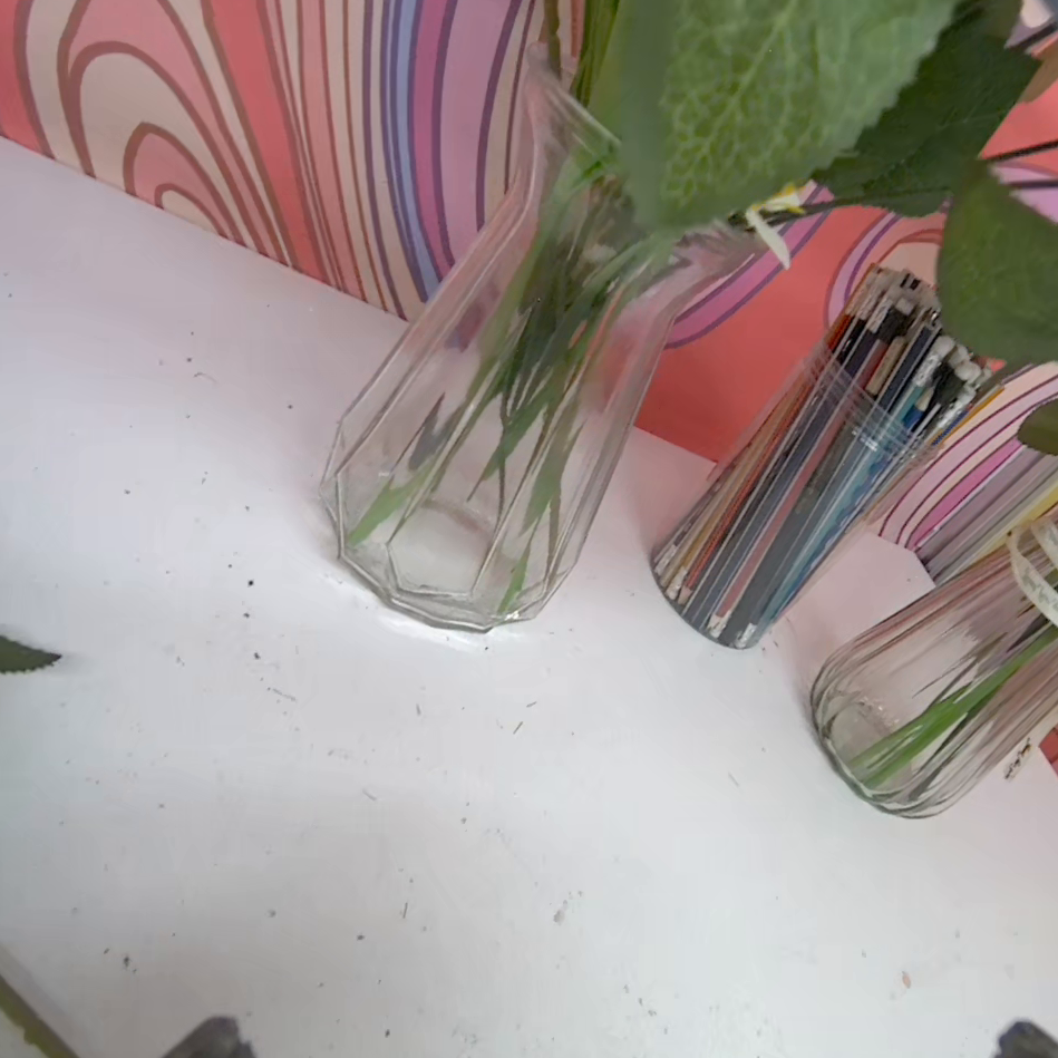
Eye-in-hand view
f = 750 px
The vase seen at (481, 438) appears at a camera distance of 27.6 centimetres.
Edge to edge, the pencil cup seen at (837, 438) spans 7.1 centimetres.
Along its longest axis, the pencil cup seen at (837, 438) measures 16.2 centimetres.
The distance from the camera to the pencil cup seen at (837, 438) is 36.3 centimetres.
